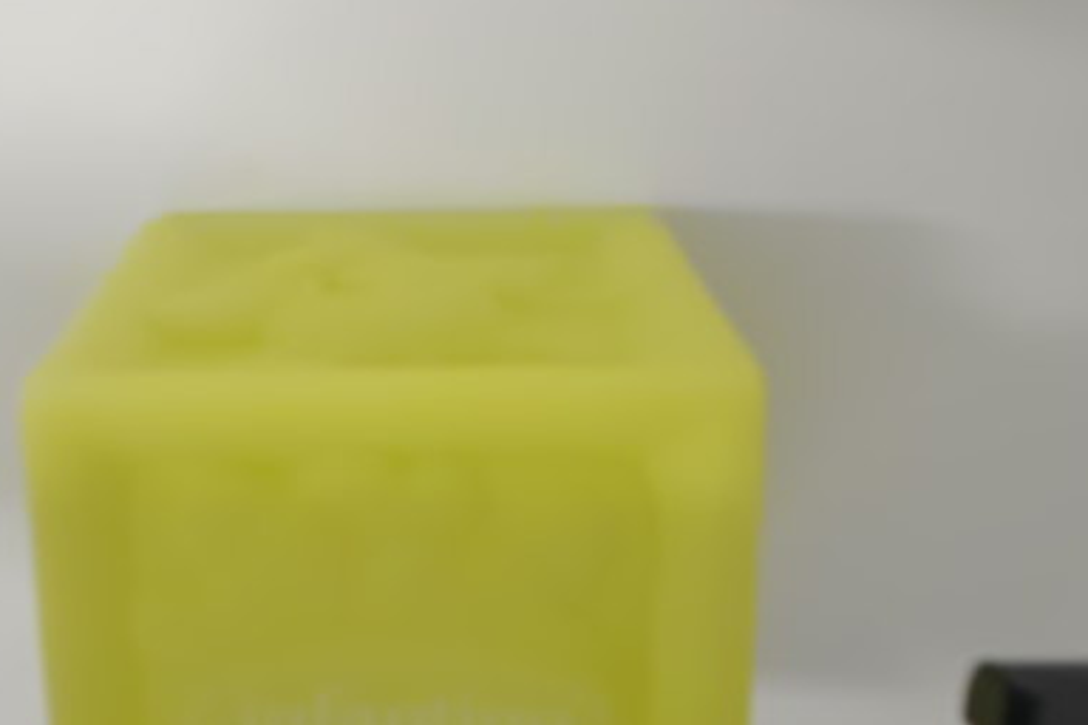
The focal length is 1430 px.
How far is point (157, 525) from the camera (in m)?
0.11
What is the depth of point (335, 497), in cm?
11.0
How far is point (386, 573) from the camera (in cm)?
11.2
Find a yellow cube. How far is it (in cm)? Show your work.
Position in the image: (398, 485)
Edges: (41, 598), (752, 598)
Apparent span = 752 - 41 = 711 px
True span ≈ 5.7 cm
Distance = focal length · true span / apparent span = 1430 · 5.7 / 711 = 11.5 cm
